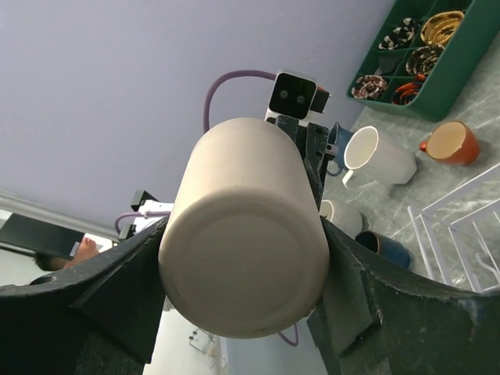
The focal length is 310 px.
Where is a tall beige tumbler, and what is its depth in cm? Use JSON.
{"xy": [244, 257], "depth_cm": 10.5}
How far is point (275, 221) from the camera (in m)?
0.100
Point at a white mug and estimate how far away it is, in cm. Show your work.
Position in the image: (372, 154)
Opposite edges: (344, 157), (414, 157)
Size in the image = 414 - 344 = 70 px
Real size ≈ 12.3 cm
Distance = focal length · real size / size in the image = 310 · 12.3 / 70 = 54.5 cm
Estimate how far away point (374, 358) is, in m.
0.075
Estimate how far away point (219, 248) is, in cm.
10.3
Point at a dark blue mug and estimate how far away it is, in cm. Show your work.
Position in the image: (387, 248)
Opposite edges: (359, 233), (410, 260)
Size in the image = √((410 - 359)² + (260 - 233)²) = 58 px
Real size ≈ 9.1 cm
Distance = focal length · real size / size in the image = 310 · 9.1 / 58 = 48.6 cm
